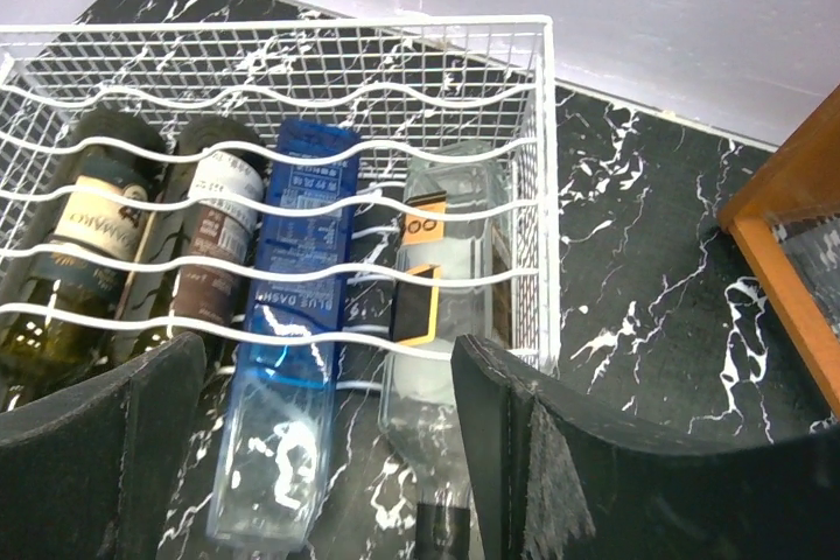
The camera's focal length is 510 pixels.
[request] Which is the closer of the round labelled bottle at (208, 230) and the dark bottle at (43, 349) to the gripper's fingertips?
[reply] The round labelled bottle.
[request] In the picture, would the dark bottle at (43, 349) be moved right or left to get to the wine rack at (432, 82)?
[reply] Right.
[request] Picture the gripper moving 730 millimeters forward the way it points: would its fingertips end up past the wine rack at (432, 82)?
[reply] Yes.
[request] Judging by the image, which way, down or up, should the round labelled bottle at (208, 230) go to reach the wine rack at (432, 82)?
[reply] Up.
